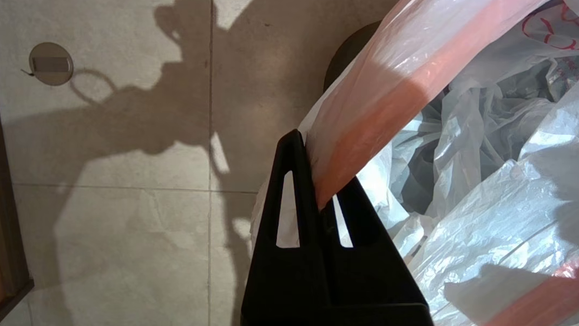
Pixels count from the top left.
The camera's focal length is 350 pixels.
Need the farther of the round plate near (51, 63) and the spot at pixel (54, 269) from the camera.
the spot at pixel (54, 269)
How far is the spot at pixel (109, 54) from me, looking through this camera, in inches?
19.1in
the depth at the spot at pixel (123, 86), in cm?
50.1cm
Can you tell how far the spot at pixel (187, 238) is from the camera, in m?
0.586m
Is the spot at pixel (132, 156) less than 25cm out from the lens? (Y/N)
N
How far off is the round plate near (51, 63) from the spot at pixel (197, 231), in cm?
33.1cm
